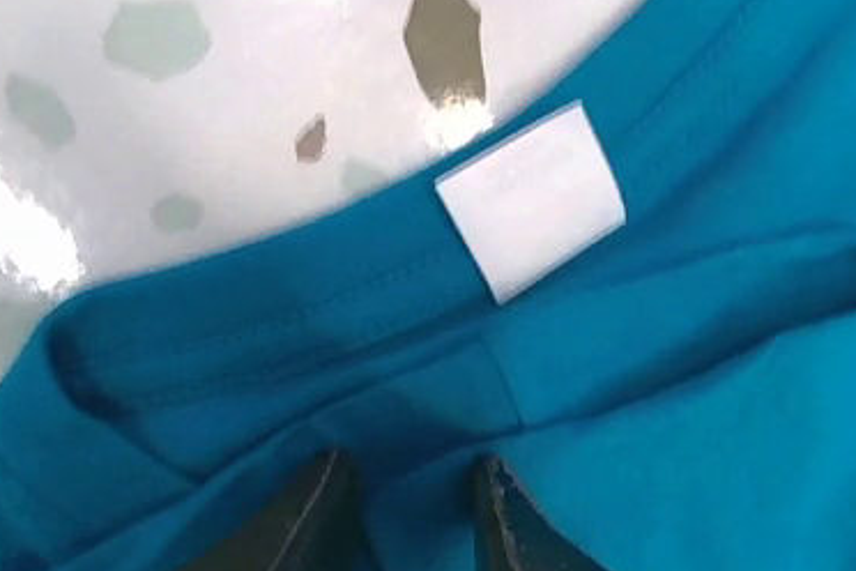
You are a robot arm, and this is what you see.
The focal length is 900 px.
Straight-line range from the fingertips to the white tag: 49 mm.
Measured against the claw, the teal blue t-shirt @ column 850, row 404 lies right.
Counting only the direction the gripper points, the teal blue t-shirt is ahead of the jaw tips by 13 mm.
